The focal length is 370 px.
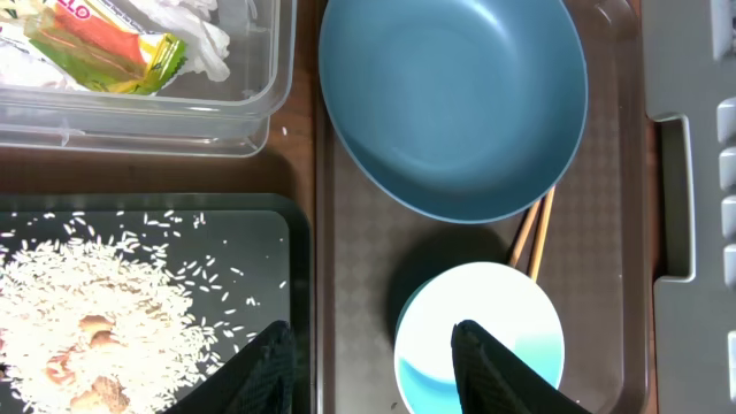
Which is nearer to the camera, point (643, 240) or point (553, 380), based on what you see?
point (553, 380)

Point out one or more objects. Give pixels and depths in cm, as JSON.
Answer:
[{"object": "black tray", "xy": [297, 248], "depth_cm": 25.7}, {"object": "bowl", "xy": [483, 296], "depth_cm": 28.7}, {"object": "wrapper", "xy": [104, 46], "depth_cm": 17.8}, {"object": "tissue", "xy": [189, 23], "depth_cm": 19.9}]

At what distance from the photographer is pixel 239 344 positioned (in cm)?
24.9

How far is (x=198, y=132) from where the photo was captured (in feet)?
0.791

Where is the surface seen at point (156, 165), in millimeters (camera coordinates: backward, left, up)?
(-238, 137, 27)

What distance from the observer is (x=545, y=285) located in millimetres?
321

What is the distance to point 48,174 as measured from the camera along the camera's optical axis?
222mm

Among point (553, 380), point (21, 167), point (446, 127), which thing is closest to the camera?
point (21, 167)

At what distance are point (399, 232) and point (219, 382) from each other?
0.736 ft

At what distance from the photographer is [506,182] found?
0.940 ft

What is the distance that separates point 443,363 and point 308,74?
240mm

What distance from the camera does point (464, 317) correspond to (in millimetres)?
290

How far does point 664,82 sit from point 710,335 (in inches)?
8.89

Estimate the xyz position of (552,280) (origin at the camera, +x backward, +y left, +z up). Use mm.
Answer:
(-323, -158, -63)

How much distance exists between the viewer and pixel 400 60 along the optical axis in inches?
11.27

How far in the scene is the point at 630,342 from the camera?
1.121 feet

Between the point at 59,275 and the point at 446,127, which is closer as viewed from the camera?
the point at 59,275

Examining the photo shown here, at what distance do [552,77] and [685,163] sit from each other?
153 millimetres
